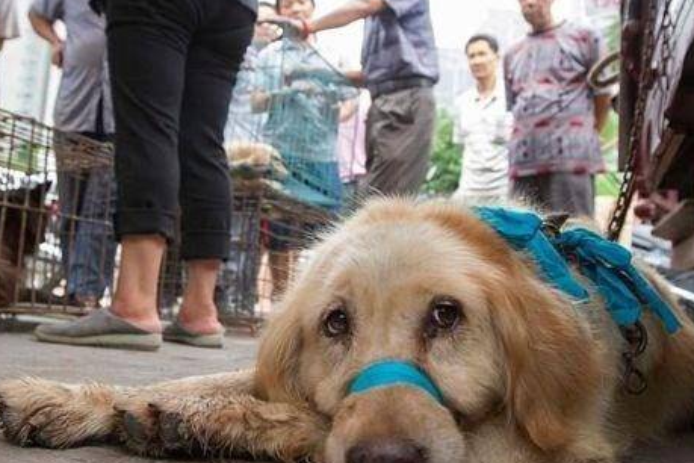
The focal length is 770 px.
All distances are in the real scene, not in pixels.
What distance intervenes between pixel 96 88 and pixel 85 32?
39cm

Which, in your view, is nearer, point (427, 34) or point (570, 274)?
point (570, 274)

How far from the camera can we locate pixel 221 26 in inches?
131

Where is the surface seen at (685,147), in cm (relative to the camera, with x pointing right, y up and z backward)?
(129, 32, -299)

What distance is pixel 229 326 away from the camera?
572 centimetres

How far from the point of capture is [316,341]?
1662 millimetres

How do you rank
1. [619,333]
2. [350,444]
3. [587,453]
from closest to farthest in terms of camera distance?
[350,444], [587,453], [619,333]

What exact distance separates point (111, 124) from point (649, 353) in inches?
154

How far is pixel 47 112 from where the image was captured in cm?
1296

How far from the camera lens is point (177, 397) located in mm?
1531

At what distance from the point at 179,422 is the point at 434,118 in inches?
160

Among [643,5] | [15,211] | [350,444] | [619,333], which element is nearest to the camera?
[350,444]

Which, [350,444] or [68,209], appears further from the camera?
[68,209]

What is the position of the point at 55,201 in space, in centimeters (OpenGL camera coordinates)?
(-192, 19, -503)

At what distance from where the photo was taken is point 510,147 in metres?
5.61

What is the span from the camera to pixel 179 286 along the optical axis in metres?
5.76

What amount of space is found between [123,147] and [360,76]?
9.43 feet

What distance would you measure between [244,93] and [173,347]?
2444 millimetres

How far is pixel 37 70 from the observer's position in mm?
13588

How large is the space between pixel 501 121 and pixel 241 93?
2.72 m

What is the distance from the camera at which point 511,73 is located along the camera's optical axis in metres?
5.73

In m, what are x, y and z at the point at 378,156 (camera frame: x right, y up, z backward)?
(0.21, 0.49, -5.10)

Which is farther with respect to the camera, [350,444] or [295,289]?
[295,289]
